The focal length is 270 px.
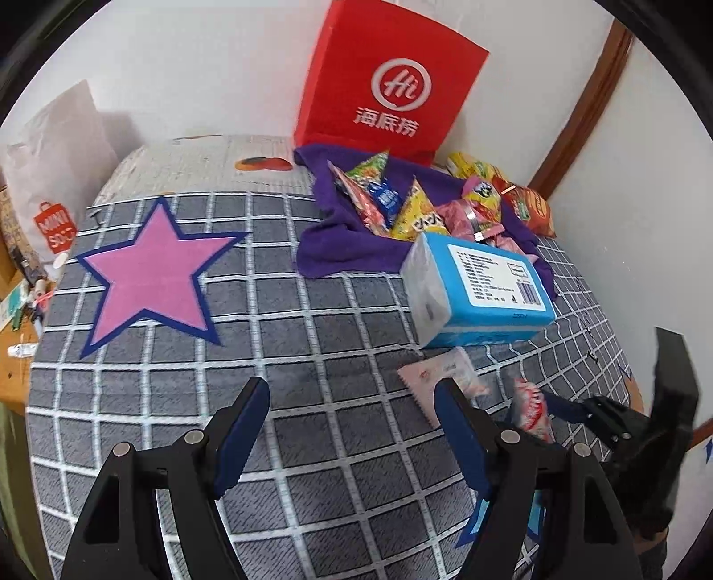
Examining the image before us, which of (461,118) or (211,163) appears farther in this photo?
(461,118)

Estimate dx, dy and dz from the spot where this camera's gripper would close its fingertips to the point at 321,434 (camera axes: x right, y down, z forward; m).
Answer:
(-0.020, 0.047, 0.036)

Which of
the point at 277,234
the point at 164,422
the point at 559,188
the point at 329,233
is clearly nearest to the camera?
the point at 164,422

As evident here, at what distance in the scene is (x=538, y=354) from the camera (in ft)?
0.89

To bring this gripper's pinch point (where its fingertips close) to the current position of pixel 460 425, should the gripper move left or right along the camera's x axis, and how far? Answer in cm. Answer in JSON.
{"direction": "right", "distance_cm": 3.8}

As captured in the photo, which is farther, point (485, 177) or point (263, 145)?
point (485, 177)

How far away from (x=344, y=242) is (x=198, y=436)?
193 mm

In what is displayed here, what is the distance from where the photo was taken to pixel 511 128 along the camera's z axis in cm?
47.5

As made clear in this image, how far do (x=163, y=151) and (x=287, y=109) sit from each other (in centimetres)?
21.8

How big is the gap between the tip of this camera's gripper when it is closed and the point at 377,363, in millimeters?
83

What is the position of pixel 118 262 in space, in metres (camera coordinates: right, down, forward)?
(-0.218, -0.045, 0.184)

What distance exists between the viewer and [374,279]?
10.18 inches

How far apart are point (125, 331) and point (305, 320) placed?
0.488 ft

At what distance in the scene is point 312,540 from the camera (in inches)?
4.78

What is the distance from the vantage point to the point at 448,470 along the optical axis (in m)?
0.17

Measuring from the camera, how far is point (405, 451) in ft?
0.57

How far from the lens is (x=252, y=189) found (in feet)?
0.96

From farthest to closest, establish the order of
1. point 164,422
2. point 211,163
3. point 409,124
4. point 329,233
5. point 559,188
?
point 559,188 > point 409,124 > point 211,163 > point 329,233 > point 164,422

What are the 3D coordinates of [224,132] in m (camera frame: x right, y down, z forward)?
(-0.221, -0.309, 0.365)

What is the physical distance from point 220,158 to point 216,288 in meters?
0.24

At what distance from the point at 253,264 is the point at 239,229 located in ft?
0.16

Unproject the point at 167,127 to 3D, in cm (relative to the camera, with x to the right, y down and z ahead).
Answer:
(-31.5, -31.4, 31.0)

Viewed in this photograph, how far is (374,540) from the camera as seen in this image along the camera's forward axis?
0.13m

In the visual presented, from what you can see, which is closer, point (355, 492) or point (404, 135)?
point (355, 492)

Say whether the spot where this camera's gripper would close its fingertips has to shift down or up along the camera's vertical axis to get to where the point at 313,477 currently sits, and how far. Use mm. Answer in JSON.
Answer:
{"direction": "down", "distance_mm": 69}

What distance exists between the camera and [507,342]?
262 millimetres

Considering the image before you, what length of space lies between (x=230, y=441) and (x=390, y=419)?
13.8cm
